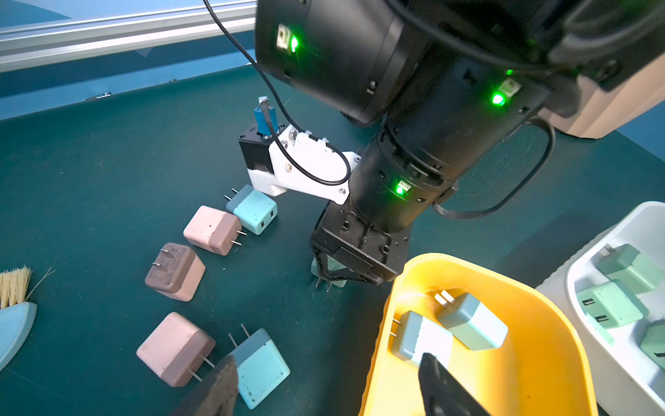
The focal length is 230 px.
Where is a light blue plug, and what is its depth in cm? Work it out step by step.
Position in the image: (261, 366)
Edges: (239, 345), (272, 390)
Size in pixels = √((272 − 239)² + (390 − 345)²) = 56 px
Real size ≈ 4.3 cm
Distance = focal length × real size / size in pixels = 230 × 4.3 / 56 = 17.7 cm
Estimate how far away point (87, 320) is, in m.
0.215
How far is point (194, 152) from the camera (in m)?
0.317
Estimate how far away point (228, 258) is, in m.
0.254
